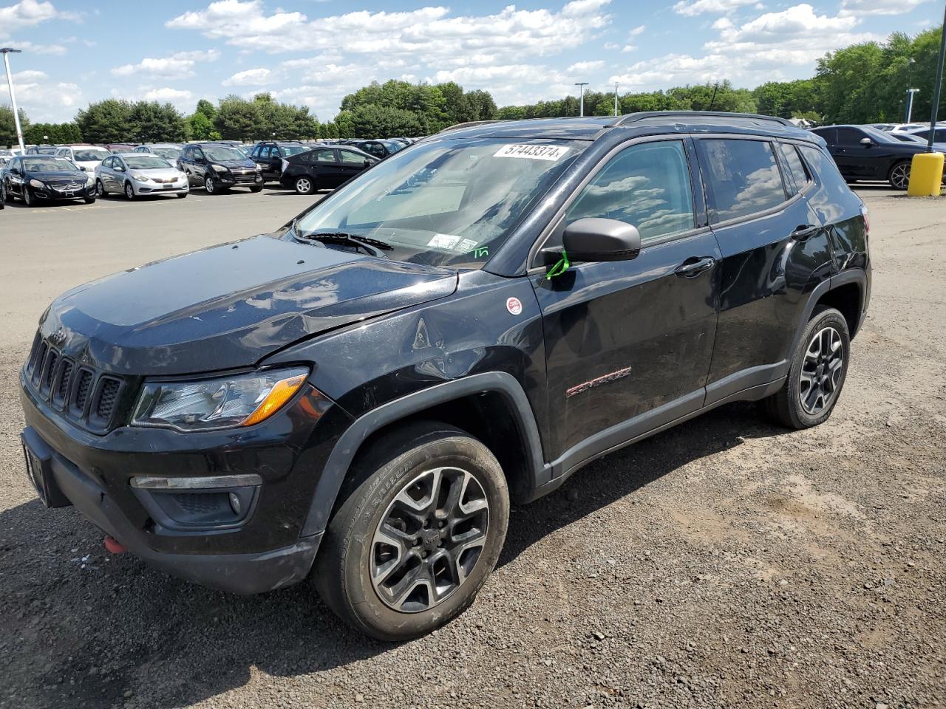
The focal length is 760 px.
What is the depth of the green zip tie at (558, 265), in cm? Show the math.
Endpoints: (565, 251), (546, 279)
Real size ≈ 13.3 cm
Size in pixels = √((565 - 546)² + (279 - 251)²) = 34 px
Distance from the camera = focal length · real size / size in pixels = 760 · 13.3 / 34 = 297.3 cm
